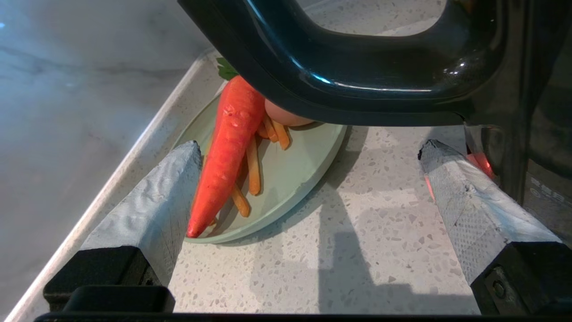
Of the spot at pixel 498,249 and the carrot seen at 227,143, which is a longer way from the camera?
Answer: The carrot seen at 227,143.
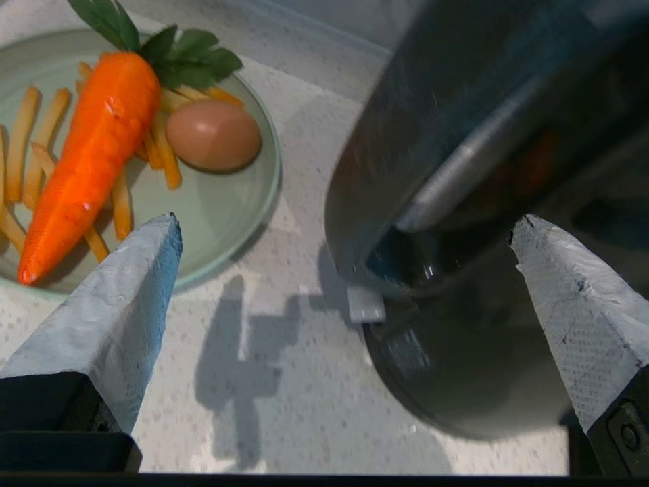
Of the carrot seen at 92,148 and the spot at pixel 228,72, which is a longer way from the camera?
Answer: The spot at pixel 228,72.
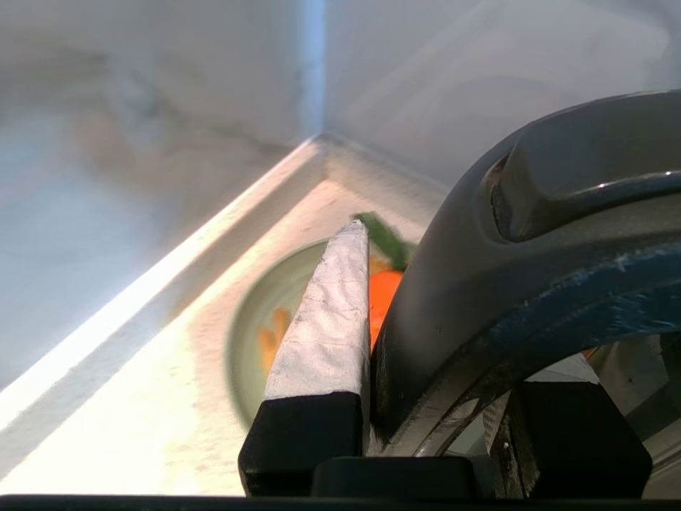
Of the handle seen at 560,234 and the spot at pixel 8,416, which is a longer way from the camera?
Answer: The spot at pixel 8,416.
